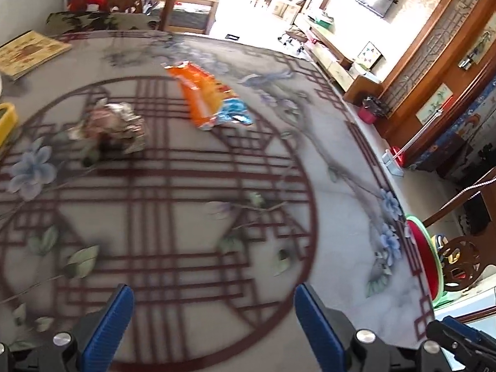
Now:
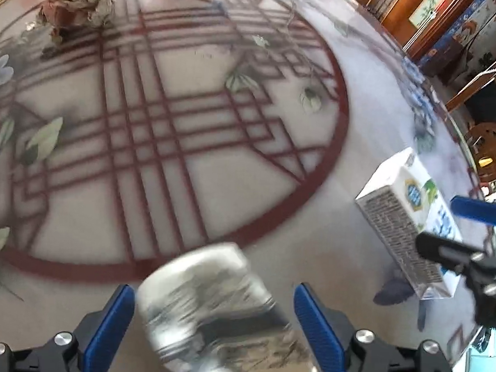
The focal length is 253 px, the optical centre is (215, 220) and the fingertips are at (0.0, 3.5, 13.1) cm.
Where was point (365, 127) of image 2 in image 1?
[321, 282]
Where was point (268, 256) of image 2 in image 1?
out of view
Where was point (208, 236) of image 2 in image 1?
[187, 357]
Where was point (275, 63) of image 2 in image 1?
[262, 224]
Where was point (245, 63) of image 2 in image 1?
[238, 226]
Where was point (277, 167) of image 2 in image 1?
[241, 317]
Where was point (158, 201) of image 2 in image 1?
[159, 330]
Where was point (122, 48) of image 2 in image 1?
[147, 190]
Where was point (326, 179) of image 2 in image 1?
[274, 327]
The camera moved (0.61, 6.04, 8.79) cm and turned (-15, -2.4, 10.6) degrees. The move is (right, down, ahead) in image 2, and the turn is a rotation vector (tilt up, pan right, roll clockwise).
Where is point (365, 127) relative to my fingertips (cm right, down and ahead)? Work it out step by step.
Same point in image 1: (321, 282)
Lens distortion: too large to triangulate
Depth by eye: about 18.9 cm
Right of the camera: about 13.7 cm
Down from the camera: about -8.4 cm
From the fingertips = (right, down, depth) - fingertips = (13.7, -8.4, 18.9) - (0.0, 3.5, 13.1) = (13.7, -11.9, 5.8) cm
If I closed now, would that point be between the fingertips? no
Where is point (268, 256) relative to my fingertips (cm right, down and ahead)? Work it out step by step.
Same point in image 1: out of view, so can't triangulate
Depth by eye: about 14.5 cm
Right of the camera = (x - centre x) * depth / focal length = (268 - 215) * 14.5 / 253 = 3.0 cm
Down from the camera = (y - centre y) * depth / focal length = (256 - 220) * 14.5 / 253 = 2.1 cm
From the fingertips = (right, down, depth) - fingertips = (3.0, 2.1, 14.5) - (0.0, 3.5, 13.1) = (3.0, -1.4, 1.4) cm
If I closed now, would that point be between the fingertips? no
